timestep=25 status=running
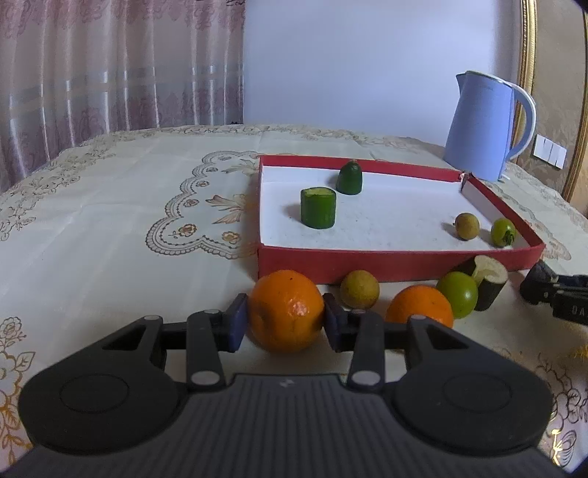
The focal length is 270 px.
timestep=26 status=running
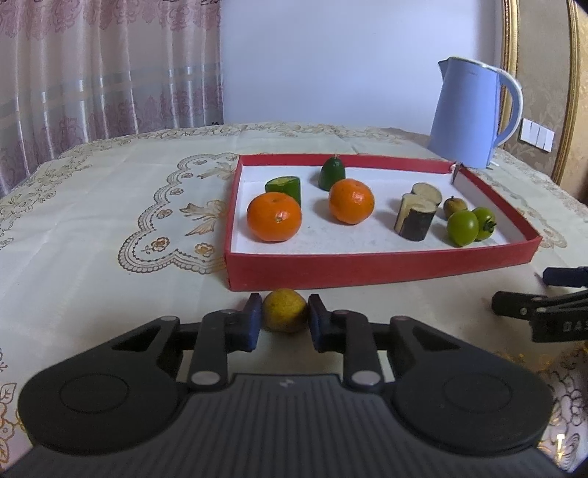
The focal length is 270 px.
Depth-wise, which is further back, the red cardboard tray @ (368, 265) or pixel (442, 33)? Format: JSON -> {"estimate": "pixel (442, 33)"}
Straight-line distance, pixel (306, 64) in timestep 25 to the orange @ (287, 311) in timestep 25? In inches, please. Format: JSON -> {"estimate_in": 47.3}
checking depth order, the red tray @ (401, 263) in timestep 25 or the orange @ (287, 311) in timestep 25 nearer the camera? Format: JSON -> {"estimate": "orange"}
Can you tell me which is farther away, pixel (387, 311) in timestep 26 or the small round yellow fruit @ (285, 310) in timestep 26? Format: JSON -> {"estimate": "pixel (387, 311) in timestep 26"}
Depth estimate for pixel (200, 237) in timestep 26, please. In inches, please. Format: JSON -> {"estimate_in": 9.1}
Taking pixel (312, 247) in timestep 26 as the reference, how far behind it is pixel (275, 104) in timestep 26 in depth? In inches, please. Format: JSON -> {"estimate_in": 36.2}
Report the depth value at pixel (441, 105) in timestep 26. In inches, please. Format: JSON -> {"estimate_in": 18.3}
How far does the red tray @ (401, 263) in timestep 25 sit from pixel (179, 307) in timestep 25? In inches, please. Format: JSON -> {"estimate_in": 6.2}
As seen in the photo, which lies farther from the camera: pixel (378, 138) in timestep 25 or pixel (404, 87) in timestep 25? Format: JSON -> {"estimate": "pixel (404, 87) in timestep 25"}
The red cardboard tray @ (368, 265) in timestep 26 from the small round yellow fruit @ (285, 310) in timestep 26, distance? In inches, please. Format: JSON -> {"estimate_in": 2.7}
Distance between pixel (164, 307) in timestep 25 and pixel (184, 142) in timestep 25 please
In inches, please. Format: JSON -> {"estimate_in": 15.6}
